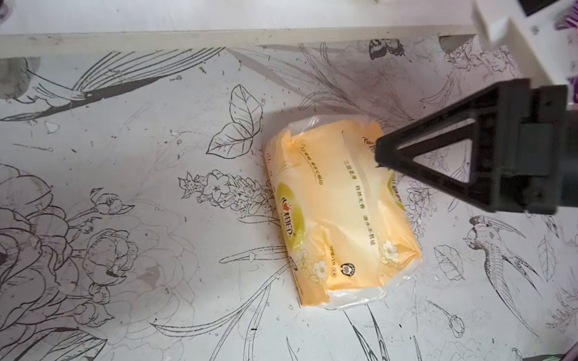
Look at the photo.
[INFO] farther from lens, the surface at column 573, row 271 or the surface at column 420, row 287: The surface at column 573, row 271.
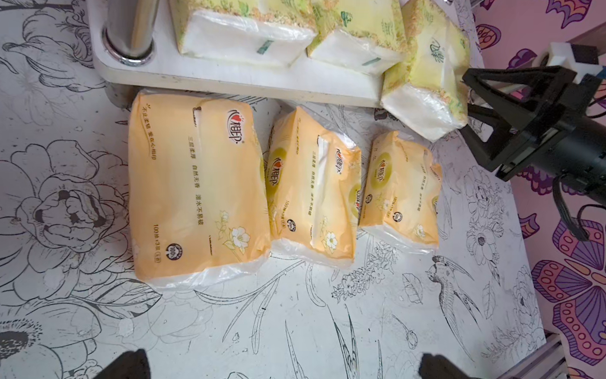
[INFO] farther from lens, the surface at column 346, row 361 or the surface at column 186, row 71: The surface at column 346, row 361.
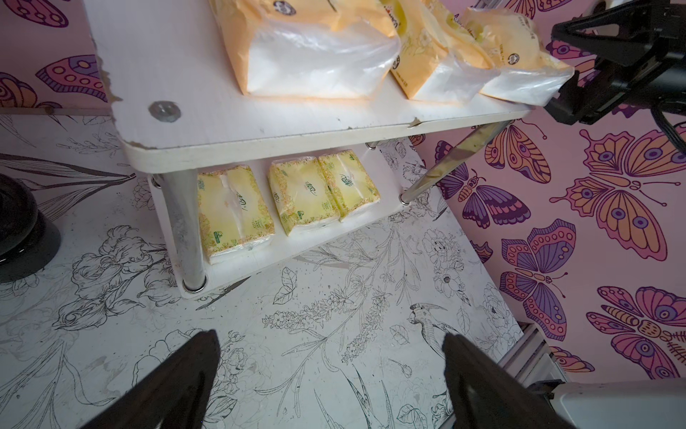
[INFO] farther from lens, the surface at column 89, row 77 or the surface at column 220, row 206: The surface at column 89, row 77.
